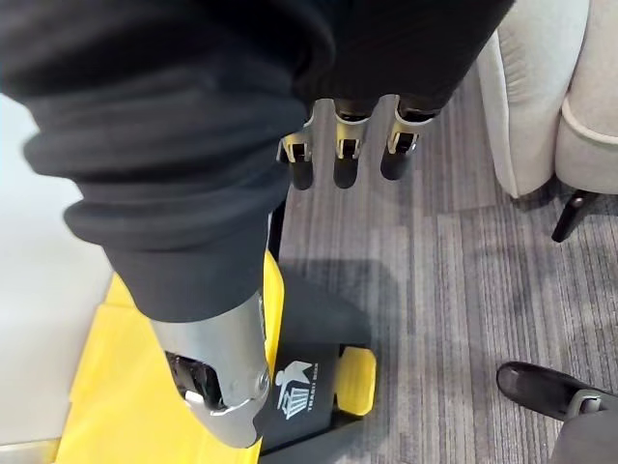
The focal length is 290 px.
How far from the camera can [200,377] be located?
7.5 cm

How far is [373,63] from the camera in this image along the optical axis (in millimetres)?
63

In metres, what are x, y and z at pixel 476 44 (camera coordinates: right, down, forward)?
(0.037, -0.042, 0.061)

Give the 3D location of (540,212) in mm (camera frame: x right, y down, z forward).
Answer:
(454, -59, 552)

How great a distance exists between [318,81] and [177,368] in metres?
0.077

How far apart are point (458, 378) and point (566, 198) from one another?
389mm

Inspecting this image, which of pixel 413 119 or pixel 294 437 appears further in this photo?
pixel 294 437

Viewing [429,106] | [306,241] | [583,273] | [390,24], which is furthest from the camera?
[306,241]

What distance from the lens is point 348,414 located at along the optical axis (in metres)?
0.555

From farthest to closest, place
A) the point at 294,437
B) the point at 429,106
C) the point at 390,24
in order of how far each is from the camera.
the point at 294,437 > the point at 429,106 > the point at 390,24

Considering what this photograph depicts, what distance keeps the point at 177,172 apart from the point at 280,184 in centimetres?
2.2

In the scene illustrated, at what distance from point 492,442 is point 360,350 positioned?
0.257m

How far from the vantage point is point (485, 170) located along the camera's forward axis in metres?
0.616

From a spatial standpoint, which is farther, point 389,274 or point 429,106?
point 389,274

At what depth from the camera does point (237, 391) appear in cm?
8.1

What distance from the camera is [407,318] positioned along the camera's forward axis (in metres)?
0.603

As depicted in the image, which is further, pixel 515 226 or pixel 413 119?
pixel 515 226

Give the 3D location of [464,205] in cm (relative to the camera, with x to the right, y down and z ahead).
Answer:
(34.7, -8.0, 61.8)

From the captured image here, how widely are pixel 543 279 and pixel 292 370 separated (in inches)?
18.96

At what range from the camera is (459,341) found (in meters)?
0.550

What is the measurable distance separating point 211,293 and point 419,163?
2.400ft

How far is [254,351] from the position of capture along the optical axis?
0.078 metres

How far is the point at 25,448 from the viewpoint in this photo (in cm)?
36.9
